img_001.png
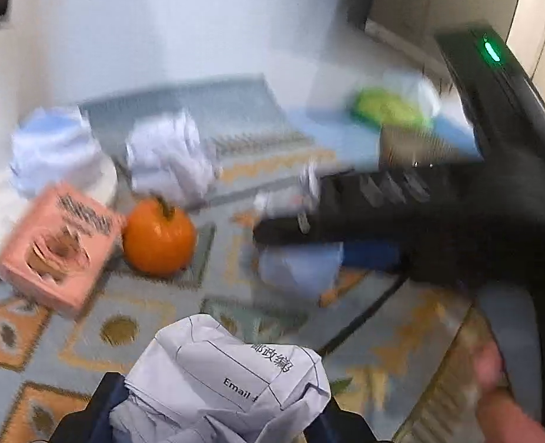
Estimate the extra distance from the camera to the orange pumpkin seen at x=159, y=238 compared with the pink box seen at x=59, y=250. My estimate is 1.0 inches.
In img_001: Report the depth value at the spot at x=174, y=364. Its depth is about 3.7 inches.
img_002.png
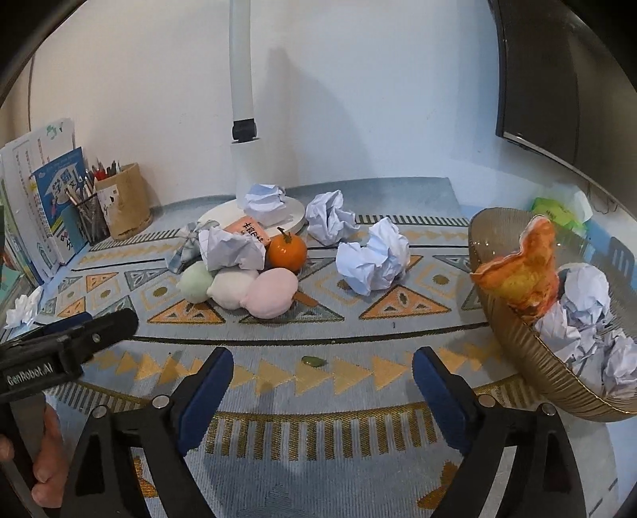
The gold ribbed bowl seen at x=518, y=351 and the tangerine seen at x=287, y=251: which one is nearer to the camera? The gold ribbed bowl sits closer.
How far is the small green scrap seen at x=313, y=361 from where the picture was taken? About 6.6 inches from the camera.
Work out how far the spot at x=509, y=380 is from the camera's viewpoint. 5.5 inches from the camera.
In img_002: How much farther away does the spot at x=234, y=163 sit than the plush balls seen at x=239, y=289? The spot at x=234, y=163 is farther by 4.2 inches.
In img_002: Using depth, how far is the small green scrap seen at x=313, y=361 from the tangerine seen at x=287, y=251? Straight line: 4.2 inches.
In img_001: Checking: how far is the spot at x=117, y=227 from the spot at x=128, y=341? Roughly 2.0 inches in a straight line.
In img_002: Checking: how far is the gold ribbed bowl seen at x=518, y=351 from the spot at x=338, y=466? Somewhere around 5.0 inches.
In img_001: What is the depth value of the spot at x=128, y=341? Roughly 5.1 inches.
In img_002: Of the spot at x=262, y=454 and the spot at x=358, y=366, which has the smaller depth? Pretty sure it's the spot at x=262, y=454.
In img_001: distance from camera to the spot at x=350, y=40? Roughly 19.9 inches from the viewpoint.
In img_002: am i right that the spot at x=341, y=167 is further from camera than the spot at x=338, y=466 Yes.
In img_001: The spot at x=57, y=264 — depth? It's about 4.8 inches away.
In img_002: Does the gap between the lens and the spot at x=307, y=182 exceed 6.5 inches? Yes.
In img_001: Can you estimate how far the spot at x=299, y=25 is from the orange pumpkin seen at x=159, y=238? approx 15.2 inches
